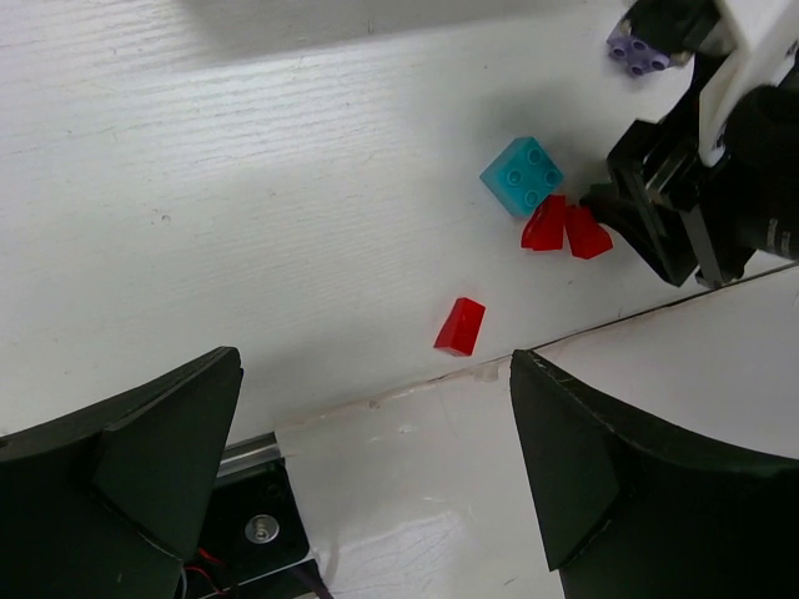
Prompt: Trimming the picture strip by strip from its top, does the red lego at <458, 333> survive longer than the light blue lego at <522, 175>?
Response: Yes.

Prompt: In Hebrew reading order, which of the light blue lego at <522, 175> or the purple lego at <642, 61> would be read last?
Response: The light blue lego.

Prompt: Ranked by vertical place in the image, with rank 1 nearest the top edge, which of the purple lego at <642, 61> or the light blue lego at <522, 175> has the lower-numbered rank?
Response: The purple lego.

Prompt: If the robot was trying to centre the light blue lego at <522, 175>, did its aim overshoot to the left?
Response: Yes.

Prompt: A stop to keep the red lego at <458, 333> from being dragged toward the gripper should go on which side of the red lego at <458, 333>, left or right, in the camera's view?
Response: Left.

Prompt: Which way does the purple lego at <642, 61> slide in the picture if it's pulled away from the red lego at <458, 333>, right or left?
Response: Right.

